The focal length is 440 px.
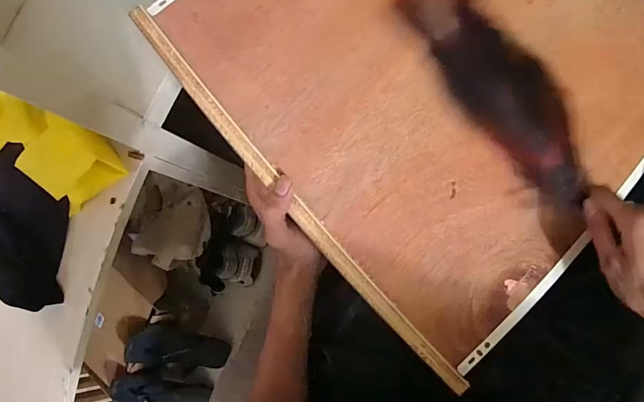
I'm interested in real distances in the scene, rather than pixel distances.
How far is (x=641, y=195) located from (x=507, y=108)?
0.183 metres

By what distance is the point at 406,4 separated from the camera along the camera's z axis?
35.6cm

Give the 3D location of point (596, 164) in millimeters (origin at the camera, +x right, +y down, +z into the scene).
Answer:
(269, -38, 369)

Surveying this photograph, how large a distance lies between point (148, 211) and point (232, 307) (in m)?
0.286

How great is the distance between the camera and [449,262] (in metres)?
0.356

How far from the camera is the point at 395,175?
0.357 meters

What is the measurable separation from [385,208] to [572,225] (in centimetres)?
18.3

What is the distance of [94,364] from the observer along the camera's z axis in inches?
34.53

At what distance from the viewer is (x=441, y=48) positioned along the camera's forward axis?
0.358 m

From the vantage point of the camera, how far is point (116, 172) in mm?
394

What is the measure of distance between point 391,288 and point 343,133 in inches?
5.27

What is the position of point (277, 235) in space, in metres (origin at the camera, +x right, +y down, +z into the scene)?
(-0.036, 0.027, 0.351)

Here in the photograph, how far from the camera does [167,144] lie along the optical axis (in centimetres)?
45.1

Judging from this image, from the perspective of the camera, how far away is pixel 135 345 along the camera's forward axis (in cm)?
82.6

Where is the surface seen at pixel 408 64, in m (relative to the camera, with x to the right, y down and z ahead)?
(0.073, -0.120, 0.363)

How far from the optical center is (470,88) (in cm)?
36.1
